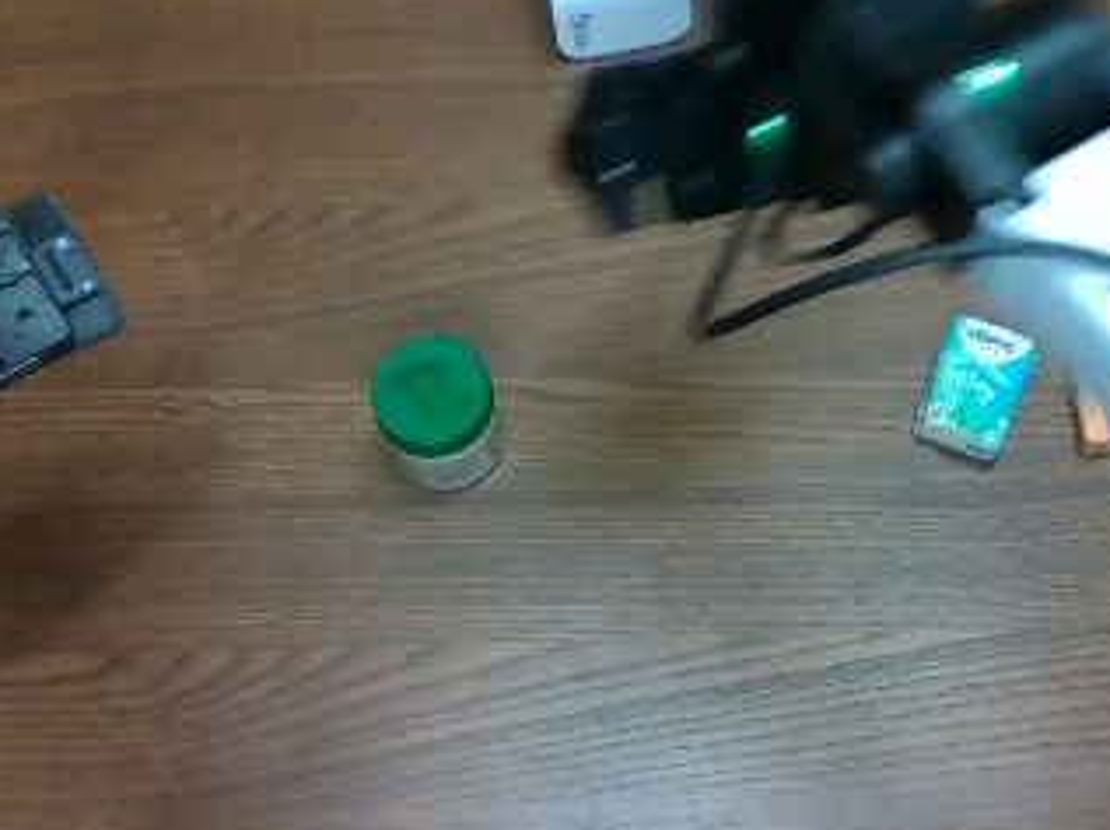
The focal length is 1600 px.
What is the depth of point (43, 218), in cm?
69.0
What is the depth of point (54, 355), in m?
0.670
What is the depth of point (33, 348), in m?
0.659
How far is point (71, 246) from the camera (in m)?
0.685
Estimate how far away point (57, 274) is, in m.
0.683
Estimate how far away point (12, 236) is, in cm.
66.1
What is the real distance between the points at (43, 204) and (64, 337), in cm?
6.8
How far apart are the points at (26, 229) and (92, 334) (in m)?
0.054
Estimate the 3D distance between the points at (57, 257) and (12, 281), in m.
0.029
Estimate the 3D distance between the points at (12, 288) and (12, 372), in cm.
3.5
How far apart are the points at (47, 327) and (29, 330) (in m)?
0.007
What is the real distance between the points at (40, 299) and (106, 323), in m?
0.032
